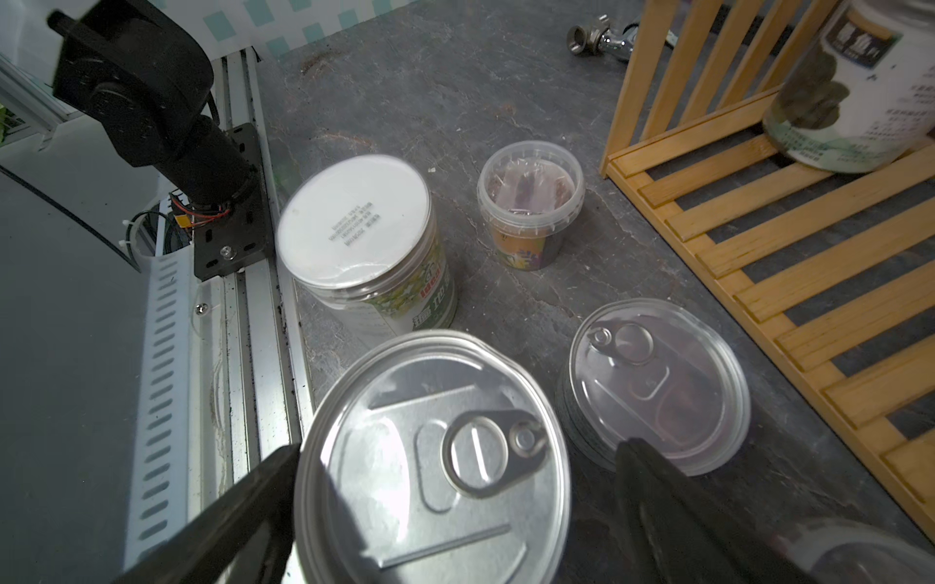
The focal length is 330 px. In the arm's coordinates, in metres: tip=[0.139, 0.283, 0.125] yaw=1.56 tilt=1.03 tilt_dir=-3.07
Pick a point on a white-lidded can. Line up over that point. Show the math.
White-lidded can: at (355, 223)
Where the gripper would land: (462, 469)
Error right in the picture ~ -0.059 m
Error up in the picture ~ 0.106 m
Picture right, in the arm's axes = (cos(yaw), sin(yaw)) = (cos(1.56), sin(1.56)) = (0.011, 1.000)
Picture up, in the arm's axes = (-sin(yaw), cos(yaw)) = (-1.000, 0.011)
Move = error right * picture right + error up * picture up = -0.059 * (0.011, 1.000) + 0.106 * (-1.000, 0.011) = (-0.107, -0.058) m
New position = tip + move = (0.139, 0.283) + (-0.107, -0.058) = (0.032, 0.225) m
Distance to move = sqrt((-0.107)**2 + (-0.058)**2) = 0.122 m
Lined up already (within 0.02 m)? 0.122 >= 0.02, so no
